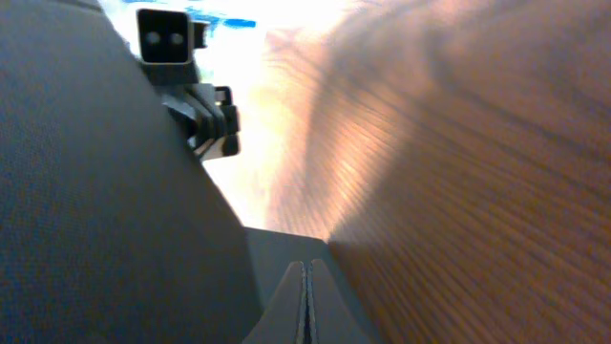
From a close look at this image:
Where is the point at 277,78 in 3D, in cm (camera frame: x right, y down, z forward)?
(-4.9, -17.6, 59.3)

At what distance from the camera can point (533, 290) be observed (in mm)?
132

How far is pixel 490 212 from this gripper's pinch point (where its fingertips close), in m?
0.115

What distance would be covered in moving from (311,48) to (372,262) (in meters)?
0.336

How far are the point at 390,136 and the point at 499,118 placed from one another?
8.8 centimetres

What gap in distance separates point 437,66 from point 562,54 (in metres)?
0.078

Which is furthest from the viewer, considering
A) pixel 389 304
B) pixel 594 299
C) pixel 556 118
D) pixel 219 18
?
pixel 219 18

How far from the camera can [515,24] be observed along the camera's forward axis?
16.6cm

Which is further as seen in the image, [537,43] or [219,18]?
[219,18]

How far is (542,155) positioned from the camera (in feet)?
0.459

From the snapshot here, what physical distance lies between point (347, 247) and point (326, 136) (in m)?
0.135

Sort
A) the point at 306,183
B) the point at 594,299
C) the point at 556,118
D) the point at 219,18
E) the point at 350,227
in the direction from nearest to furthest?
the point at 594,299
the point at 556,118
the point at 350,227
the point at 306,183
the point at 219,18

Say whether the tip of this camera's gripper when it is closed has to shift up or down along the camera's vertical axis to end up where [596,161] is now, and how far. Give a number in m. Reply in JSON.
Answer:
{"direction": "up", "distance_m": 0.038}

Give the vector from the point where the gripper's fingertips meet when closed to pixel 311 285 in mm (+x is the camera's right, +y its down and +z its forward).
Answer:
(2, -6, -18)

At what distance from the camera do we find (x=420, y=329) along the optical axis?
0.587 ft

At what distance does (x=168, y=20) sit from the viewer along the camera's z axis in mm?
244

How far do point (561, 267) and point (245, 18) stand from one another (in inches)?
42.34

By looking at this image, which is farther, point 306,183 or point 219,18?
point 219,18

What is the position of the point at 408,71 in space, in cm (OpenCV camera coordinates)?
(8.2, -7.7, 24.0)

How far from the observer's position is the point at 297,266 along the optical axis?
0.089m

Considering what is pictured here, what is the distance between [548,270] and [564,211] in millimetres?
26

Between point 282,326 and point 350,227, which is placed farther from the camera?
point 350,227

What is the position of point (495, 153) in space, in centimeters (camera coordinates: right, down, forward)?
(10.1, -0.9, 16.0)

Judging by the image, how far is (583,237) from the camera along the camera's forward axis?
0.394 ft

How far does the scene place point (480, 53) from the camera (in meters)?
0.182

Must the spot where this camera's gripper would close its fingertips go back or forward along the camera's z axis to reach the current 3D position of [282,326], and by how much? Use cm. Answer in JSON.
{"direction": "back", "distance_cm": 3.4}

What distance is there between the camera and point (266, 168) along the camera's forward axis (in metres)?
0.532
